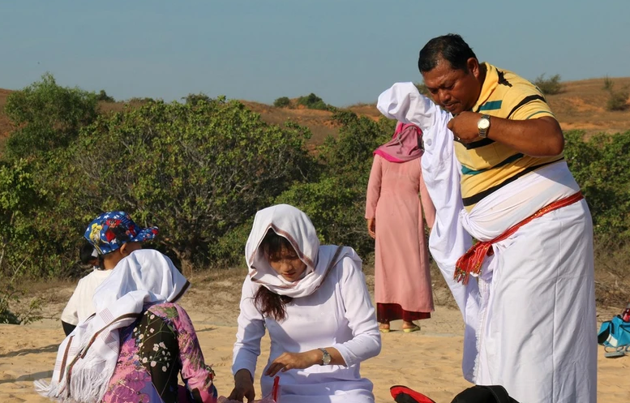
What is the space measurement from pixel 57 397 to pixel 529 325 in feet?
6.10

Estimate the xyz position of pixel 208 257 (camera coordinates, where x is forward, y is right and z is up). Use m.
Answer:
(12.98, -1.71, -0.90)

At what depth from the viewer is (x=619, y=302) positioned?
9530mm

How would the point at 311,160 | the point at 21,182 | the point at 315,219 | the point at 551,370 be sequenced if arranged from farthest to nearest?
1. the point at 311,160
2. the point at 315,219
3. the point at 21,182
4. the point at 551,370

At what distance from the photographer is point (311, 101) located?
50412 mm

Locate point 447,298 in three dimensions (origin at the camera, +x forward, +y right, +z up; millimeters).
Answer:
(10471, 1715, -1263)

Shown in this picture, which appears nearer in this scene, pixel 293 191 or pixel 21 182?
pixel 21 182

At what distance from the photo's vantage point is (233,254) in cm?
1245

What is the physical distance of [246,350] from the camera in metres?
3.42

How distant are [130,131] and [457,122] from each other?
11172 mm

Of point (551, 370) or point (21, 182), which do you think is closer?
point (551, 370)

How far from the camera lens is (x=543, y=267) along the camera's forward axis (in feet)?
10.4

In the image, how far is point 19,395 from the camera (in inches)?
231

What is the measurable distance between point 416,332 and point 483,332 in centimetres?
471

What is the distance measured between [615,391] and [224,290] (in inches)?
260

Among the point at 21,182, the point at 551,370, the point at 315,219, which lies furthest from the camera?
the point at 315,219

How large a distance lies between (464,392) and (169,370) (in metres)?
1.24

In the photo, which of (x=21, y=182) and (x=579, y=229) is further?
(x=21, y=182)

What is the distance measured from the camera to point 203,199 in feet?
41.9

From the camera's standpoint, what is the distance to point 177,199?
1295 centimetres

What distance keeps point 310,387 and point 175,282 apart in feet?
2.28

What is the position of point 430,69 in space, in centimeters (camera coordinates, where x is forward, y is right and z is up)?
(328, 47, 54)

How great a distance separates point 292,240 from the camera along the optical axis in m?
3.13
